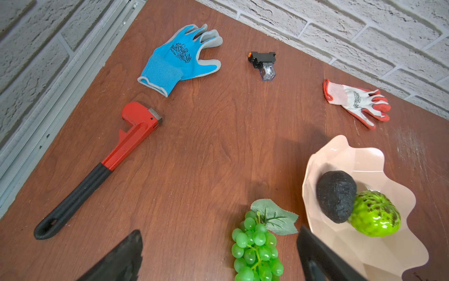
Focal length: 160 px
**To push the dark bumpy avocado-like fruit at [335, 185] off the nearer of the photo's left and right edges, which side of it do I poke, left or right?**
left

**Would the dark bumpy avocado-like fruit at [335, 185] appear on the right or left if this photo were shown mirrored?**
left

